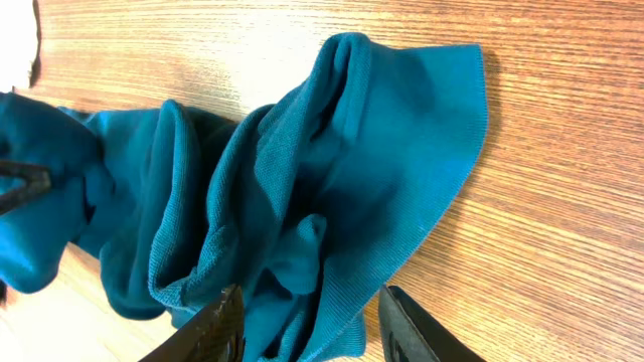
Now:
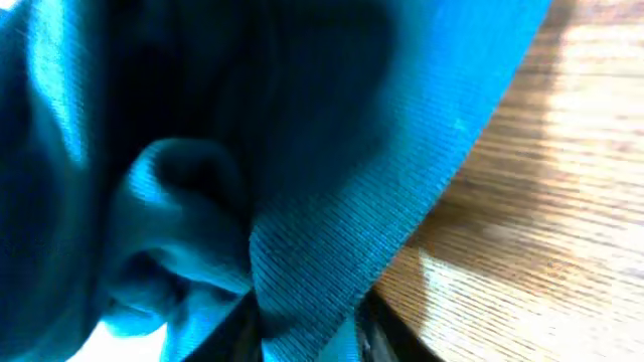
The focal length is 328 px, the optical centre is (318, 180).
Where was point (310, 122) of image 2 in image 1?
[352, 210]
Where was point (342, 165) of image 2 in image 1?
[369, 235]
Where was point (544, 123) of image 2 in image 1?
[454, 232]
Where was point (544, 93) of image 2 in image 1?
[455, 220]
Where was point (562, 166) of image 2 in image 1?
[459, 251]
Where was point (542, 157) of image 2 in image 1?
[452, 246]
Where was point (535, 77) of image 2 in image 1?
[453, 213]
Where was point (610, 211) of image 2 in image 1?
[474, 272]
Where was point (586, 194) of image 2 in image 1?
[467, 264]
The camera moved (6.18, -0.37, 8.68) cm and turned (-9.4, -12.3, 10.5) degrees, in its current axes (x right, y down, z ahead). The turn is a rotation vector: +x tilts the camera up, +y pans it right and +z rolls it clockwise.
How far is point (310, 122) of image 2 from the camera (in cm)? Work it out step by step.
In image 1: (352, 210)
Lens distortion: small
With the camera's turn undone = (352, 210) rotated by (9.4, 12.3, -10.5) degrees = (426, 143)
Shift in x = 426 - 310 = 116 px
Pixels from centre = 426 - 318 = 108 px
Depth = (focal length × move right - pixels from centre × move ahead) / shift = (328 × 6.18 - 108 × 8.68) / 116 = (2027.04 - 937.44) / 116 = 1089.6 / 116 = 9.4 cm
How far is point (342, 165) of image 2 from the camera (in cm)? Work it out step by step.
In image 1: (369, 235)
Lens distortion: small
With the camera's turn undone = (369, 235) rotated by (9.4, 12.3, -10.5) degrees = (448, 165)
Shift in x = 448 - 342 = 106 px
Pixels from centre = 448 - 318 = 130 px
Depth = (focal length × move right - pixels from centre × move ahead) / shift = (328 × 6.18 - 130 × 8.68) / 106 = (2027.04 - 1128.4) / 106 = 898.64 / 106 = 8.5 cm
